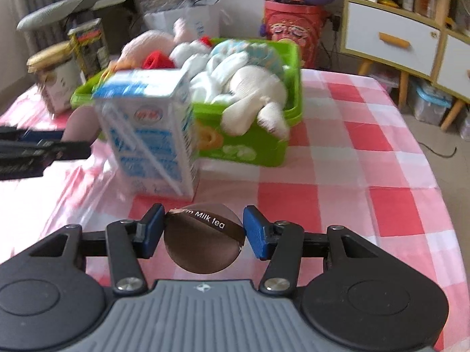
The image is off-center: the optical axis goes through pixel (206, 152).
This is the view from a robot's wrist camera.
Along the camera axes (x right, y down, z forward), how far is the white cloth toy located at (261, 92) from the camera in each direction? Give signed values in inches. Answer: (1.8, -1.9, 7.4)
